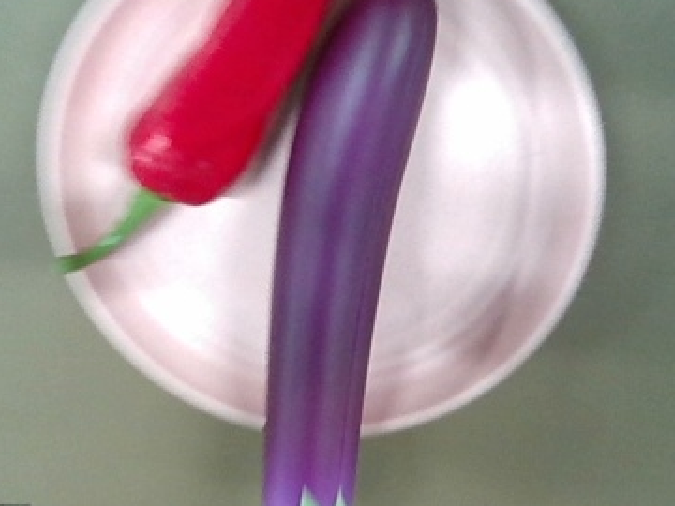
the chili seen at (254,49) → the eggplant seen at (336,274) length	3.0 in
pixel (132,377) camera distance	12.7 in
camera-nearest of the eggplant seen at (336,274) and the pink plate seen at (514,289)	the eggplant
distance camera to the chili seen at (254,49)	8.8 in
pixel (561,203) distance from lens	10.5 in
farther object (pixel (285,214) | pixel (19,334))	pixel (19,334)
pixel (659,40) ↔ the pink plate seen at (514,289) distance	3.9 in
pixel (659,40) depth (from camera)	10.1 in
